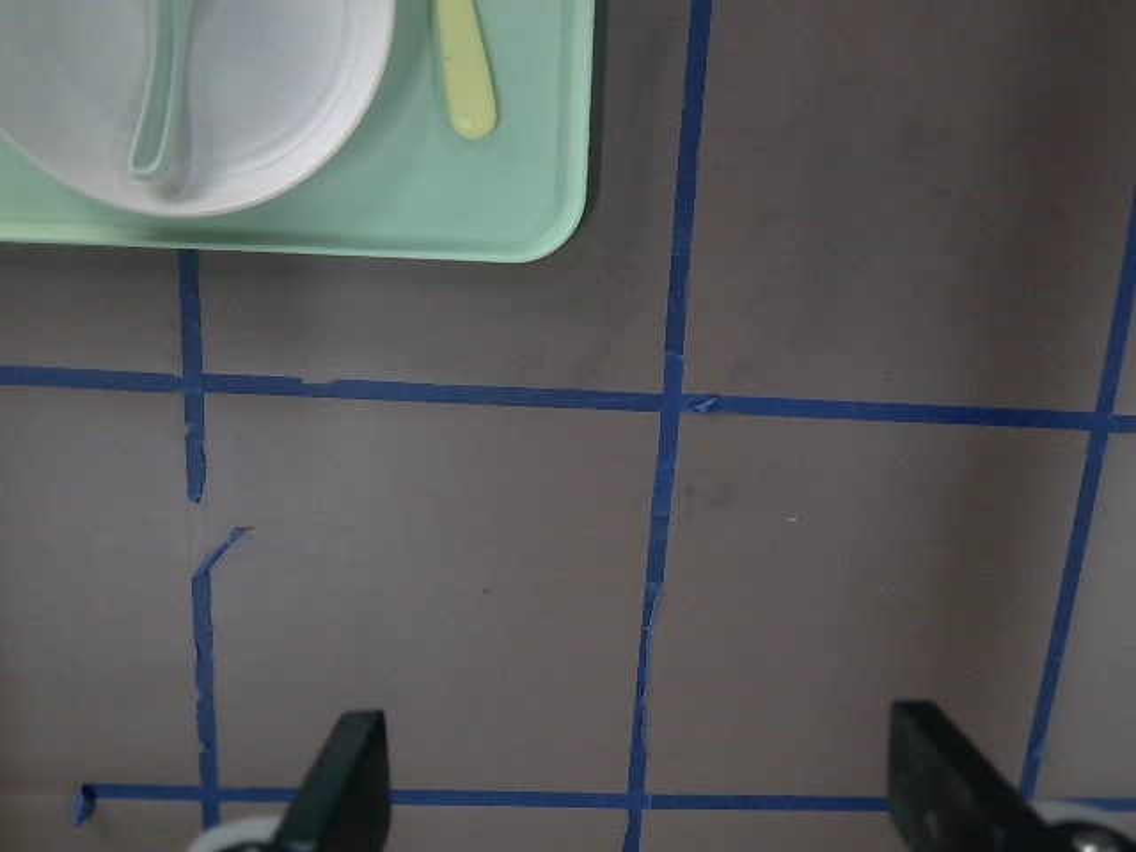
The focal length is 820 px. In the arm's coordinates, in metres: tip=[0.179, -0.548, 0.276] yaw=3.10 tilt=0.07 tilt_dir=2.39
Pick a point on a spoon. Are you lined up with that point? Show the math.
Spoon: at (160, 123)
Going straight down, the gripper lands at: (569, 459)
Offset right in the picture ~ -0.187 m
Offset up in the picture ~ 0.169 m
Picture right, in the arm's axes = (cos(yaw), sin(yaw)) = (cos(3.10), sin(3.10)) = (-0.999, 0.042)
Picture up, in the arm's axes = (-sin(yaw), cos(yaw)) = (-0.042, -0.999)
Move = offset right * picture right + offset up * picture up = -0.187 * (-0.999, 0.042) + 0.169 * (-0.042, -0.999) = (0.180, -0.177) m
Goal = tip + move = (0.179, -0.548) + (0.180, -0.177) = (0.359, -0.725) m
Distance to move = sqrt(0.180**2 + (-0.177)**2) = 0.252 m
Lined up (within 0.02 m)? 0.252 >= 0.02, so no
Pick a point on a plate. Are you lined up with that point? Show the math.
Plate: at (286, 71)
Going straight down, the gripper lands at: (569, 459)
Offset right in the picture ~ -0.128 m
Offset up in the picture ~ 0.191 m
Picture right, in the arm's axes = (cos(yaw), sin(yaw)) = (cos(3.10), sin(3.10)) = (-0.999, 0.042)
Picture up, in the arm's axes = (-sin(yaw), cos(yaw)) = (-0.042, -0.999)
Move = offset right * picture right + offset up * picture up = -0.128 * (-0.999, 0.042) + 0.191 * (-0.042, -0.999) = (0.120, -0.196) m
Goal = tip + move = (0.179, -0.548) + (0.120, -0.196) = (0.299, -0.744) m
Distance to move = sqrt(0.120**2 + (-0.196)**2) = 0.230 m
Lined up (within 0.02 m)? 0.230 >= 0.02, so no
